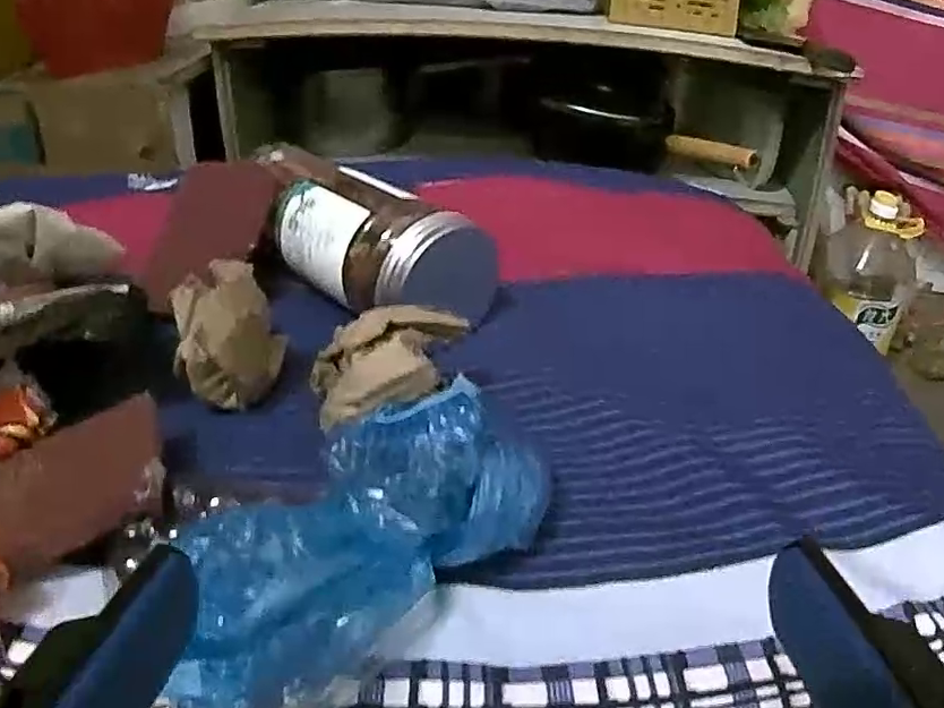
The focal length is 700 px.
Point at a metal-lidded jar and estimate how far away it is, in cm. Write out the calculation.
Pixel: (353, 233)
Edges: (343, 304), (393, 187)
Size in the image = sqrt((393 - 343)**2 + (304 - 187)**2) = 127 px
Real size ~ 5.5 cm
Distance from the camera = focal length * real size / size in the image = 700 * 5.5 / 127 = 30.3 cm
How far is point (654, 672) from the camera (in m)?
0.171
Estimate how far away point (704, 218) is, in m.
0.392
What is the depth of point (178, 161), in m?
0.662
